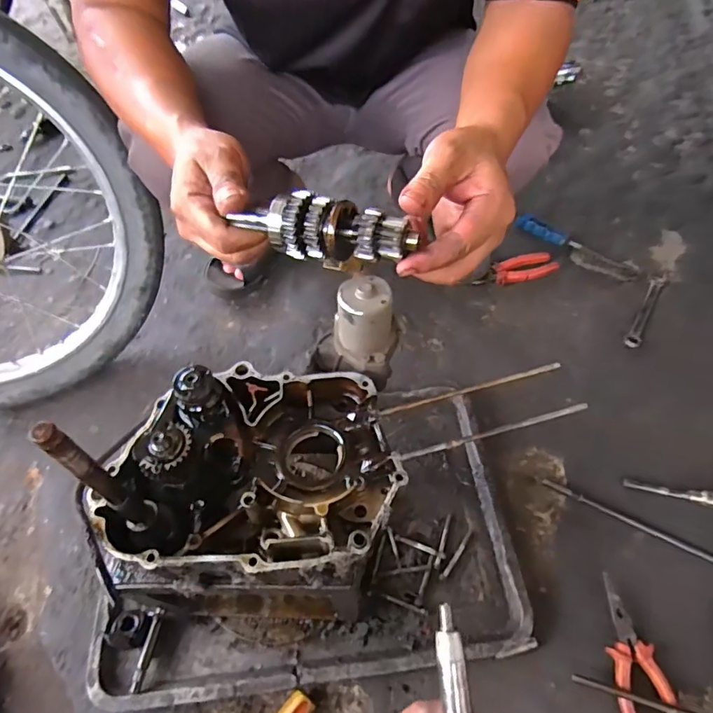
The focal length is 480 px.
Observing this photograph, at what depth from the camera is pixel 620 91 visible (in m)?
1.19

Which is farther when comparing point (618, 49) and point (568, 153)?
point (618, 49)

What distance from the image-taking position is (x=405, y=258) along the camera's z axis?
0.30 meters

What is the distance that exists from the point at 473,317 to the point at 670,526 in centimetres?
40.2

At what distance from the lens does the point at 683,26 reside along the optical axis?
133.6 centimetres

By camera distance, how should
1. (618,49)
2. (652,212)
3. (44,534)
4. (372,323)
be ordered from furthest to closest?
(618,49), (652,212), (44,534), (372,323)

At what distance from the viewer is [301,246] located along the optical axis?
312mm

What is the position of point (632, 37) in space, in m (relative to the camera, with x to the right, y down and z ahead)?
(0.773, -0.895, 1.348)

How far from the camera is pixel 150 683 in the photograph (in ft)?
1.73

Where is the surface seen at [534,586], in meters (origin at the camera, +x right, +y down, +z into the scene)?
(0.215, 0.278, 0.580)

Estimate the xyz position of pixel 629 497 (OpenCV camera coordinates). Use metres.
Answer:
(0.357, 0.185, 0.628)

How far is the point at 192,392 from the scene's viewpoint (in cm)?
40.5

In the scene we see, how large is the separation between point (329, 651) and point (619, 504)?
0.41 metres

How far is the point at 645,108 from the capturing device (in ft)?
3.72

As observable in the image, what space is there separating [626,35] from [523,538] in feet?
4.83

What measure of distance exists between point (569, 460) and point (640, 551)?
134 millimetres

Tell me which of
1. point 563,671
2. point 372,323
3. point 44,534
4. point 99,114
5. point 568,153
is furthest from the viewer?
point 568,153

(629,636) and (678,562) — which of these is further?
(678,562)

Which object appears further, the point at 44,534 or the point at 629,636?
the point at 44,534

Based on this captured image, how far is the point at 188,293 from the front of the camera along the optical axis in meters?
0.89

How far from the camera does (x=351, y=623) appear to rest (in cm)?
55.3

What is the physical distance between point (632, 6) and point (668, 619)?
1.67 m

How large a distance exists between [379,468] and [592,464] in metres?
0.39
